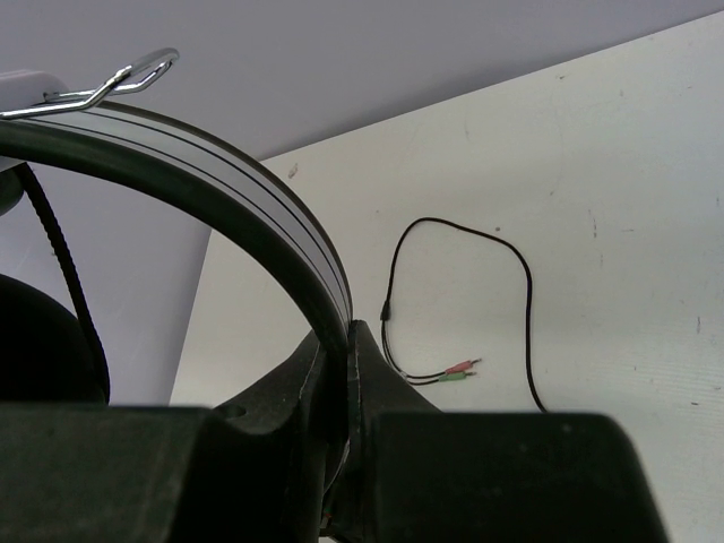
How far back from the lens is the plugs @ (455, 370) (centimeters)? Around 53.2 centimeters.
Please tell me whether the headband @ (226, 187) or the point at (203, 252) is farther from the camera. The point at (203, 252).
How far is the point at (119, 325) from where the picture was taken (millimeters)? Around 904 millimeters.
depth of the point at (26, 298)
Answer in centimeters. Around 15.7 centimeters.
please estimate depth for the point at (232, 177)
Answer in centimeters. Around 10.3 centimeters.
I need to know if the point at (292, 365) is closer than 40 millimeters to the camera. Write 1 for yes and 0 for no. 0
